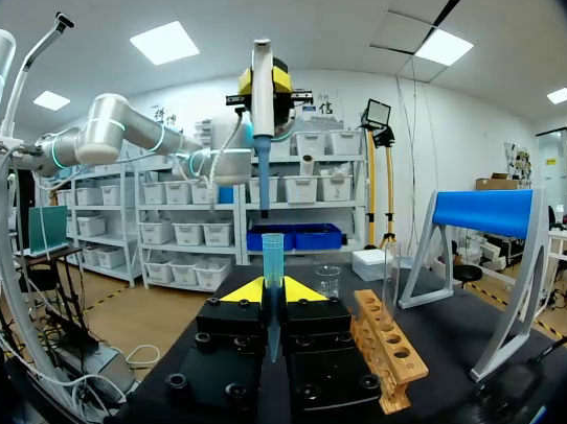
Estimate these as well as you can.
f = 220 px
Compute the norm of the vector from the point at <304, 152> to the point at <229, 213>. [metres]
~1.10 metres
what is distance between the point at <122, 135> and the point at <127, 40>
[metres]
~2.05 metres
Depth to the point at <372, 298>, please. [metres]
~0.34 metres
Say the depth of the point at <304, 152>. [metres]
~1.97 metres
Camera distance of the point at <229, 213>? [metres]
~2.46 metres
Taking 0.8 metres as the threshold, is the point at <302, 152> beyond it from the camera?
yes
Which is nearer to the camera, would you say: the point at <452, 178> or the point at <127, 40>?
the point at <127, 40>
